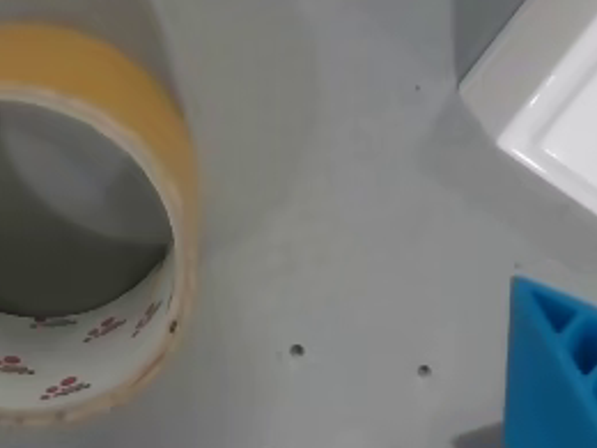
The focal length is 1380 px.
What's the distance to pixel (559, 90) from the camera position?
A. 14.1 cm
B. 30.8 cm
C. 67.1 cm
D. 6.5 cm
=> B
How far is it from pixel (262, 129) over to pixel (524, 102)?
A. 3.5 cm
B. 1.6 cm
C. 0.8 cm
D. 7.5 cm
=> D
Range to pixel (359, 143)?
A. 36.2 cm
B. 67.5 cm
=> A
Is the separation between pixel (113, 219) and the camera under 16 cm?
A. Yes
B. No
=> B
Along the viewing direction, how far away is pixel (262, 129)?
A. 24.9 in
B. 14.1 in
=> B
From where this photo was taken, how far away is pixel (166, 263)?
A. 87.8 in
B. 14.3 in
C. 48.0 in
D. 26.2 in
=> B
